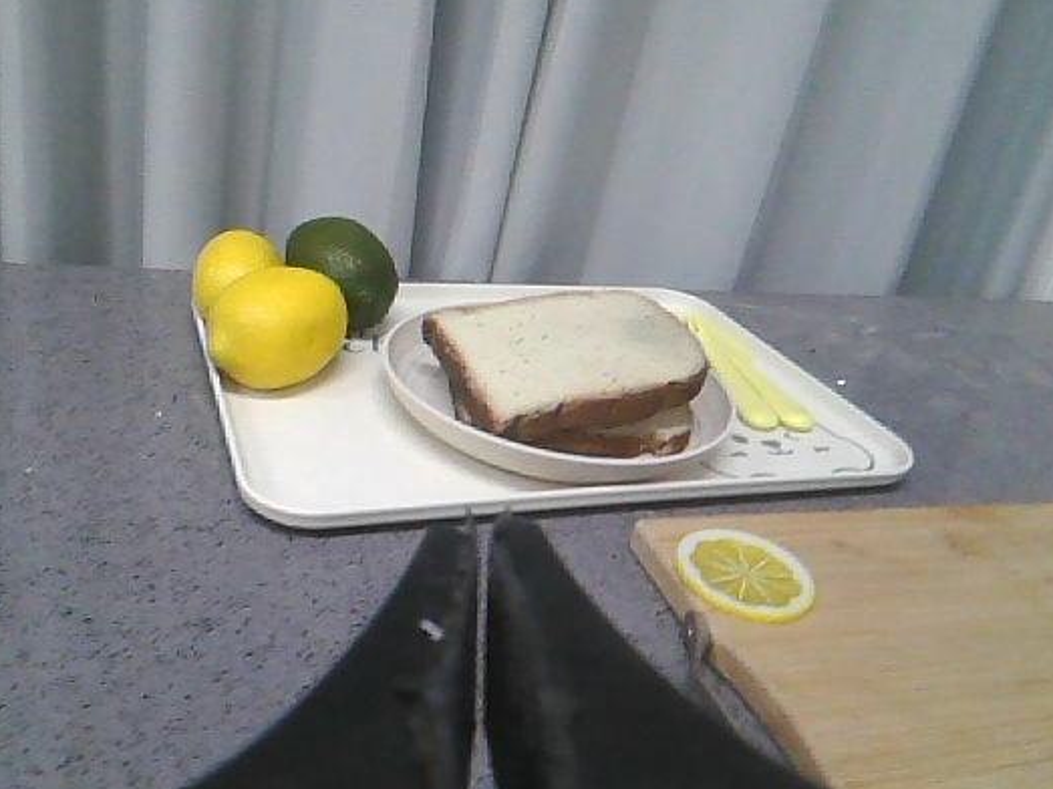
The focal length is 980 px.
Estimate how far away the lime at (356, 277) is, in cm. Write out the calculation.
Actual size ≈ 7.6 cm
Endpoints: (306, 222), (387, 311)
Size in the image = sqrt((387 - 306)^2 + (311 - 222)^2) = 120 px
Depth = focal length * actual size / size in the image = 980 * 7.6 / 120 = 62.1 cm
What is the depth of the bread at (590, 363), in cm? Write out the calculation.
Actual size ≈ 13.9 cm
Endpoints: (449, 384), (700, 347)
Size in the image = sqrt((700 - 449)^2 + (384 - 347)^2) = 254 px
Depth = focal length * actual size / size in the image = 980 * 13.9 / 254 = 53.6 cm
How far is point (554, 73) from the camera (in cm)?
70.1
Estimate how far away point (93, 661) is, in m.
0.338
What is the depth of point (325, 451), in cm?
48.7
